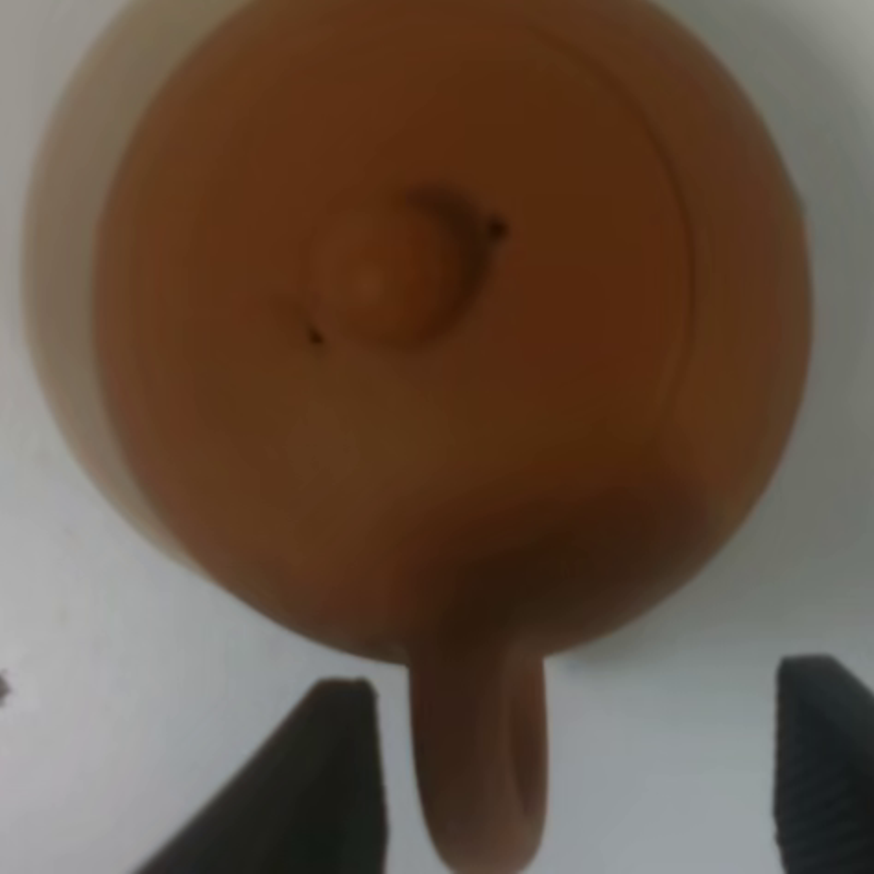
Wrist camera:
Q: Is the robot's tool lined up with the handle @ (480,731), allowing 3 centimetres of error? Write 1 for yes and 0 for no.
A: 1
